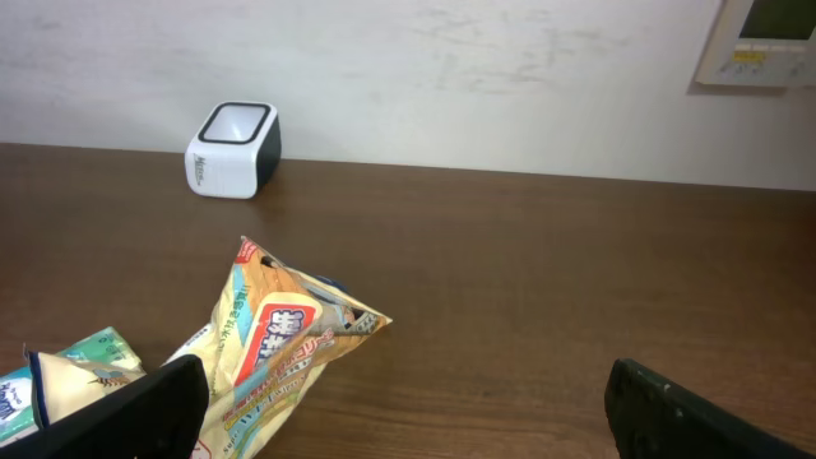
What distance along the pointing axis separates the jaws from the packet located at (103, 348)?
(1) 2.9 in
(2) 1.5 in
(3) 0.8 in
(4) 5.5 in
4
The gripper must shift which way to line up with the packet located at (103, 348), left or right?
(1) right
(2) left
2
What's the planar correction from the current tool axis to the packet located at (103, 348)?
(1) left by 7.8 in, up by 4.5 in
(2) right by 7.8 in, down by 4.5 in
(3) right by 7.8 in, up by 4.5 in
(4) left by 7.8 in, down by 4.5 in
4
